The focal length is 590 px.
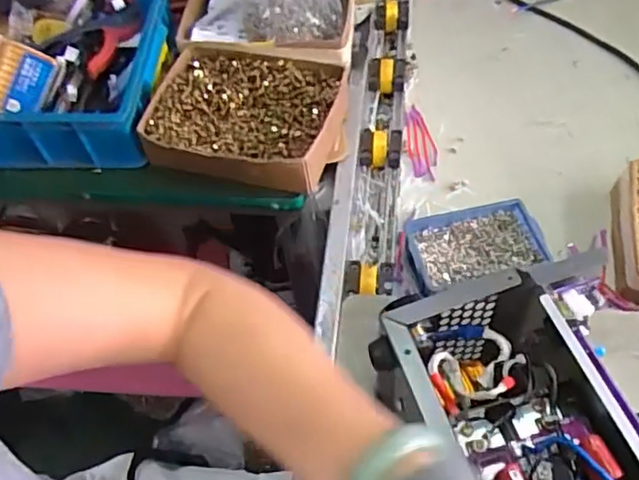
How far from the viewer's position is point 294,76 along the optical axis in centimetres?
73.6

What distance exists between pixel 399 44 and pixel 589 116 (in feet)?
0.998

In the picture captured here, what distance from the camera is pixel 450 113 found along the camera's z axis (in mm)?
860

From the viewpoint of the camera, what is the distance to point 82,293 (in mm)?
318

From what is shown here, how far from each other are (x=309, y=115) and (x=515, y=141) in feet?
1.011

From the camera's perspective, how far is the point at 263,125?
717 mm

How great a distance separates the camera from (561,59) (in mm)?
885

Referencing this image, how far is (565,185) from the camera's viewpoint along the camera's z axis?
2.546 ft

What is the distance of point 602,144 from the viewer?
794mm

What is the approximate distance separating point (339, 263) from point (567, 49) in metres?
0.545

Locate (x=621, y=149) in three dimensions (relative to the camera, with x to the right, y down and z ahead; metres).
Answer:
(0.401, -0.120, 0.780)

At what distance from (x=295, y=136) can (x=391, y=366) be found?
360mm

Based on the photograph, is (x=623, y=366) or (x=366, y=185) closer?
(x=623, y=366)

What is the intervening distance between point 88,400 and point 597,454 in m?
1.122

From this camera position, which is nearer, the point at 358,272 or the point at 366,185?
the point at 358,272

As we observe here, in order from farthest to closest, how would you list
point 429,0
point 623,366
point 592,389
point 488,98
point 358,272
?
1. point 429,0
2. point 488,98
3. point 358,272
4. point 623,366
5. point 592,389

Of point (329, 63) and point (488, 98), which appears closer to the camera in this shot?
point (329, 63)

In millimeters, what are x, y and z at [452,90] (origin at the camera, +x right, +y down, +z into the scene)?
(199, -224, 889)

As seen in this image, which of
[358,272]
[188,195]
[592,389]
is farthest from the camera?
[188,195]

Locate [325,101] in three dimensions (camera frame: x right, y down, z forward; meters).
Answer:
(0.007, -0.164, 0.712)

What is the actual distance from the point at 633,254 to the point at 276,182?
1.334ft

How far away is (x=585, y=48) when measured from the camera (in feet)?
2.938

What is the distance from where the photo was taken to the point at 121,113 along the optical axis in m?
0.677
